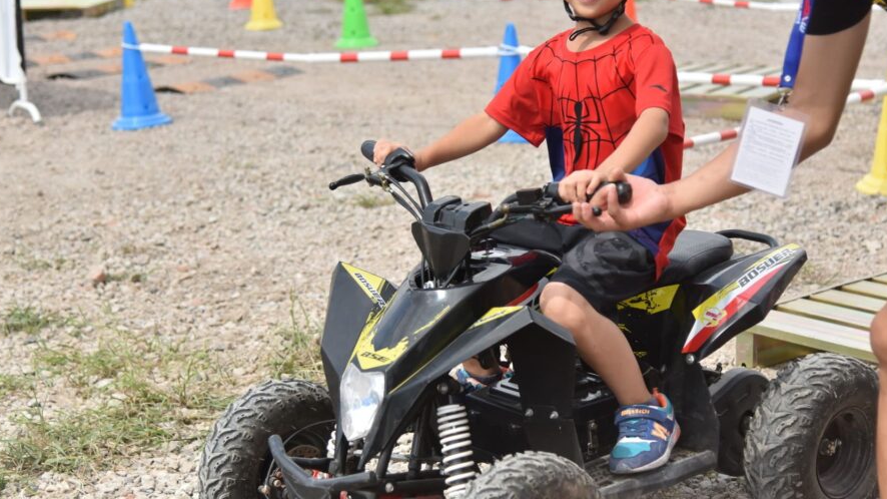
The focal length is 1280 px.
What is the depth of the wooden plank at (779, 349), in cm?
443.0
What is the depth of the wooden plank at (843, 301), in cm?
460.2
